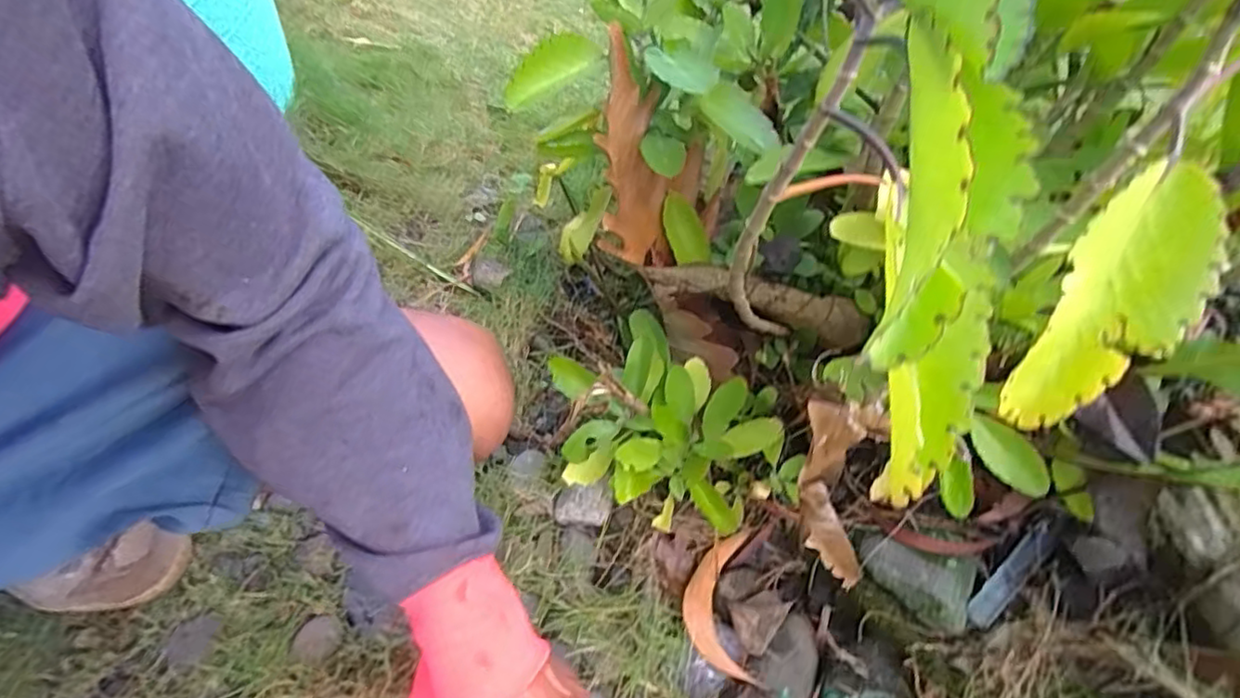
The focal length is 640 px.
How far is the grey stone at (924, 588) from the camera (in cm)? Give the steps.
Endpoints: (857, 550), (975, 579)
Actual size ≈ 9.5 cm
Apparent size = √((975 − 857)² + (579 − 550)²) = 122 px
Distance = focal length × actual size / apparent size = 640 × 9.5 / 122 = 49.8 cm
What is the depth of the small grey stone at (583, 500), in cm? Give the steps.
Endpoints: (554, 504), (613, 504)
Actual size ≈ 5.6 cm
Apparent size = 613 − 554 = 59 px
Distance = focal length × actual size / apparent size = 640 × 5.6 / 59 = 60.7 cm
